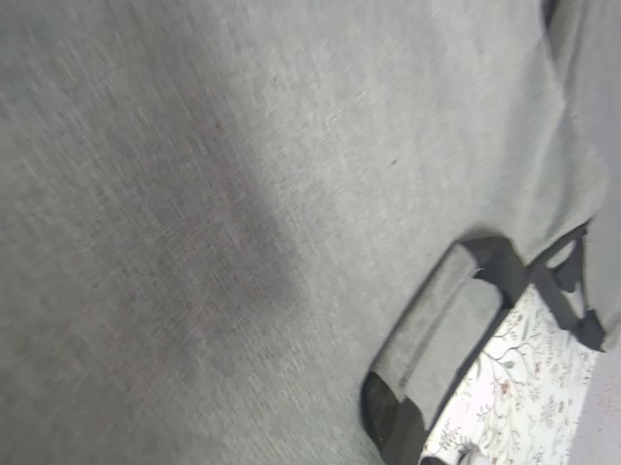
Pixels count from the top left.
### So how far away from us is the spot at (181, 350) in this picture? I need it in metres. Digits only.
0.104

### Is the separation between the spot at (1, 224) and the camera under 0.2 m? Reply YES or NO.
YES

